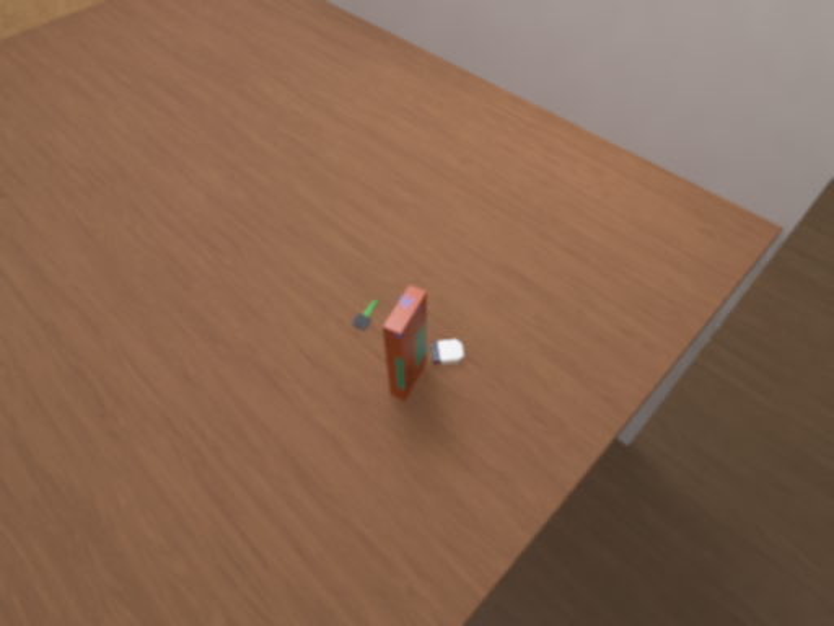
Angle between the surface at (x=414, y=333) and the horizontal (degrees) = 90
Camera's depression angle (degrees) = 54
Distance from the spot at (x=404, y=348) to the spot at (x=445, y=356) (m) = 0.119
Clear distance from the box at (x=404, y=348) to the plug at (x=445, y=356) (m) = 0.007
